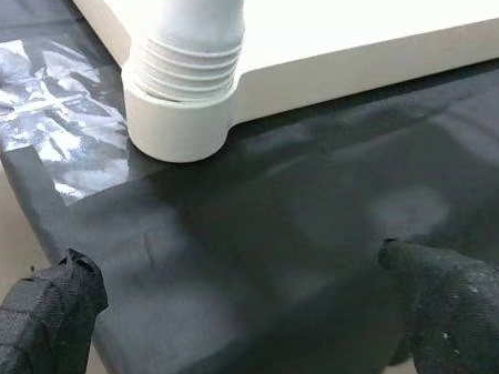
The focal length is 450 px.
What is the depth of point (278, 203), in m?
0.24
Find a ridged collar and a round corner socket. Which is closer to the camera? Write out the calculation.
Ridged collar: pixel (190, 69), depth ≈ 20.5 cm
Round corner socket: pixel (179, 129), depth ≈ 22.7 cm
Depths: 20.5 < 22.7
Closer to the camera: ridged collar
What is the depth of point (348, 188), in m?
0.26
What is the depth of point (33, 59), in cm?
29.3
